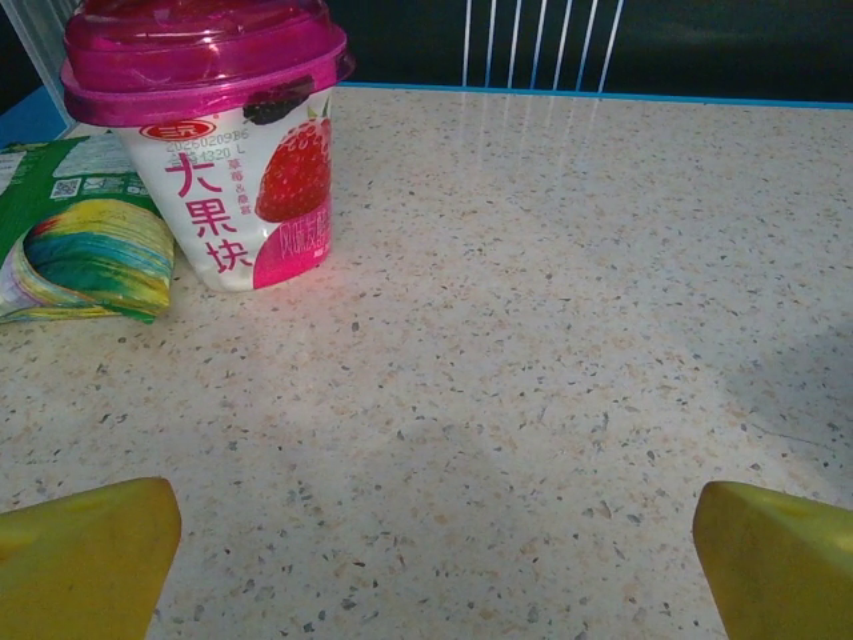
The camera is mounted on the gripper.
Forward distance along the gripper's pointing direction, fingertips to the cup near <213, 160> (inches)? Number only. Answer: 4.7
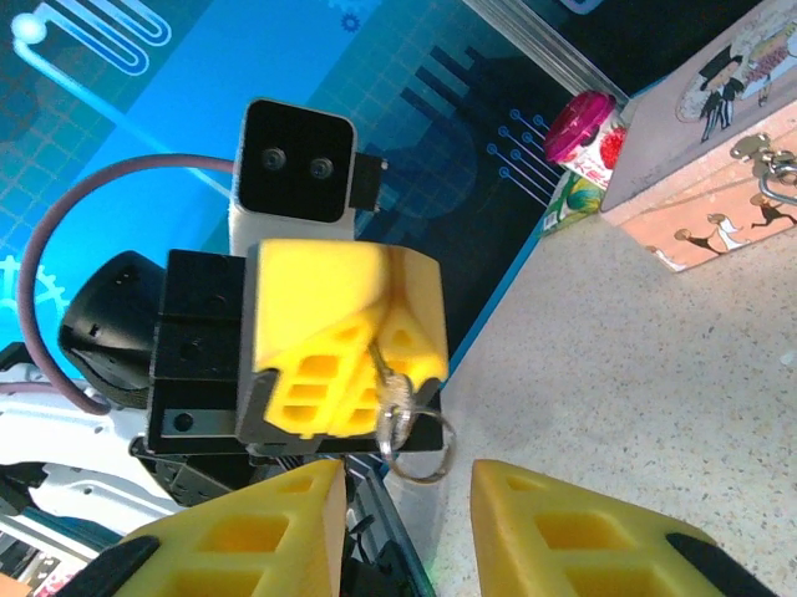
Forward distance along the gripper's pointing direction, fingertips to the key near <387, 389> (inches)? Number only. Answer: 0.5
